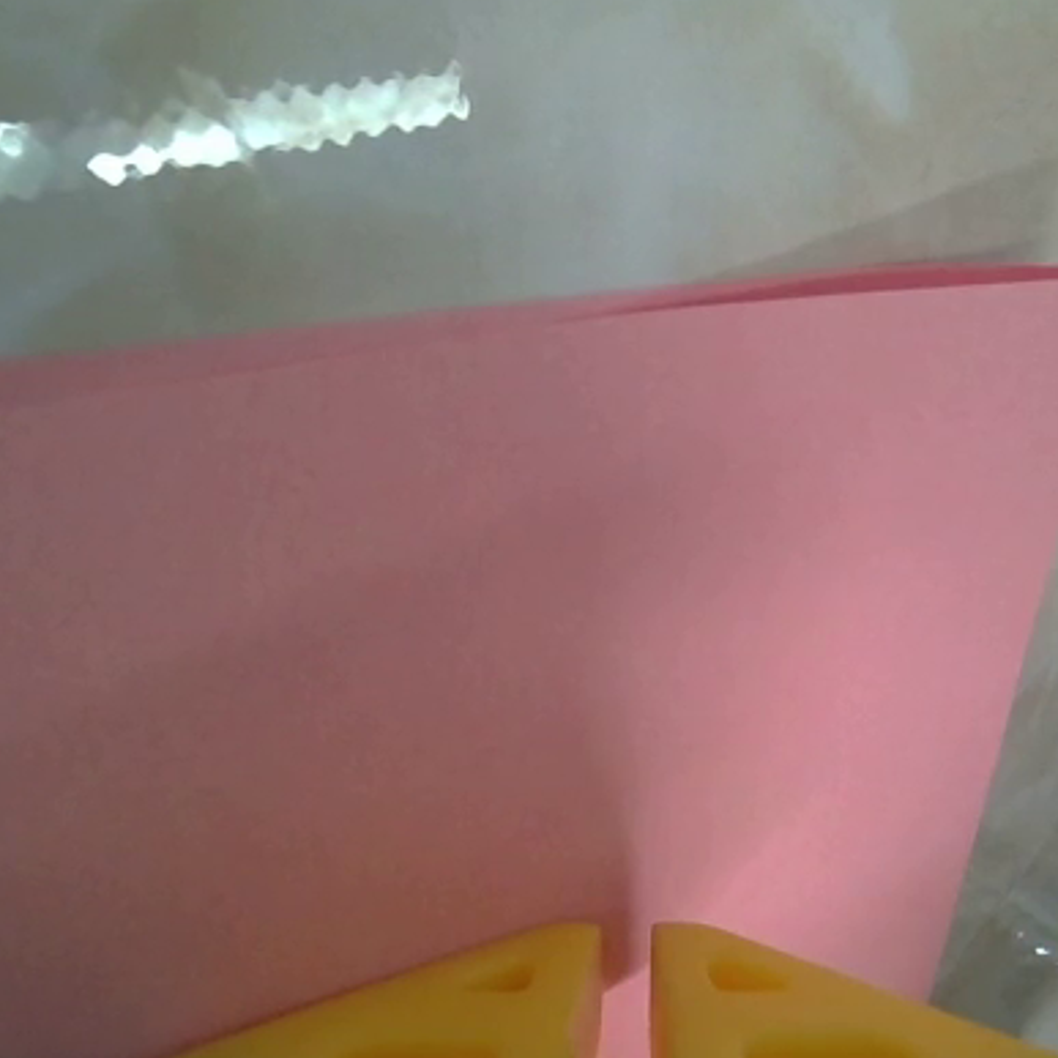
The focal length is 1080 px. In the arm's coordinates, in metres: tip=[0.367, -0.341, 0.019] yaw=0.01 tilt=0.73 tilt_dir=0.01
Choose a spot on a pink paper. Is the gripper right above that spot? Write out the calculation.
Pink paper: at (255, 693)
Where the gripper would land: (614, 965)
Error right in the image ≈ -0.027 m
Error up in the image ≈ 0.039 m
Image right, in the arm's axes = (cos(yaw), sin(yaw)) = (cos(0.01), sin(0.01)) = (1.000, 0.010)
Image up, in the arm's axes = (-sin(yaw), cos(yaw)) = (-0.010, 1.000)
Move = error right × image right + error up × image up = -0.027 × (1.000, 0.010) + 0.039 × (-0.010, 1.000) = (-0.027, 0.039) m
New position = tip + move = (0.367, -0.341) + (-0.027, 0.039) = (0.340, -0.302) m
Distance to move = √((-0.027)² + 0.039²) = 0.047 m
Lined up (within 0.02 m)? 0.047 ≥ 0.02, so no
